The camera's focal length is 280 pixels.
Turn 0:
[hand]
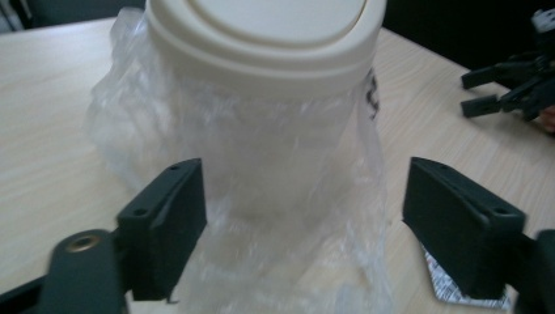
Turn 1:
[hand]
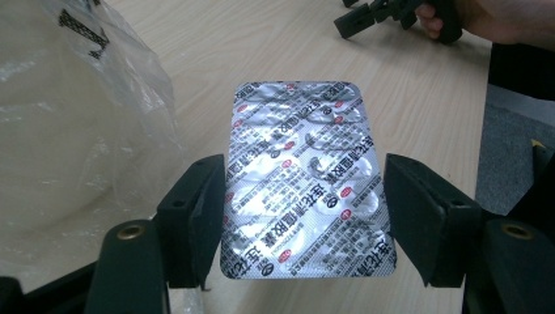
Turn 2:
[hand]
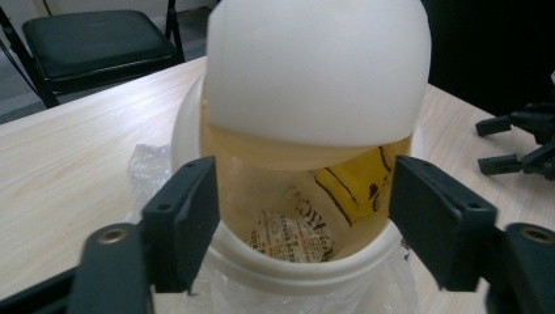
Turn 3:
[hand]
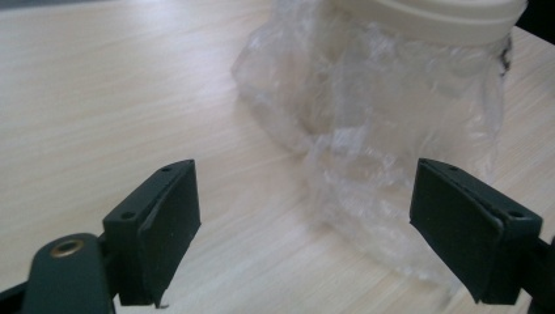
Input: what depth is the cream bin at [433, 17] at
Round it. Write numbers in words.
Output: Fifteen centimetres.
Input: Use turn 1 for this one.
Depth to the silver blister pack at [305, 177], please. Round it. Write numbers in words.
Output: Ten centimetres.
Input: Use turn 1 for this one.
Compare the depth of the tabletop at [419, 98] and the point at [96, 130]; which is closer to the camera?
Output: The point at [96, 130].
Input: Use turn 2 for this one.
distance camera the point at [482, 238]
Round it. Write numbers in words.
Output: Seven centimetres.
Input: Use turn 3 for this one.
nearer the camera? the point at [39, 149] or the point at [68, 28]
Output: The point at [39, 149].
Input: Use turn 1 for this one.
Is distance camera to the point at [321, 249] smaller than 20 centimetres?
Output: Yes.
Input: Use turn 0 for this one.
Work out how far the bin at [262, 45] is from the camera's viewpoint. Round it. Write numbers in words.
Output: Twelve centimetres.
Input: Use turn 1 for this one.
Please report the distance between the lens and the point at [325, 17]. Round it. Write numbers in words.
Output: Thirty-five centimetres.
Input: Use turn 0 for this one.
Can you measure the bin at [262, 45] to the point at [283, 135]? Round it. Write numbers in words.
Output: Five centimetres.
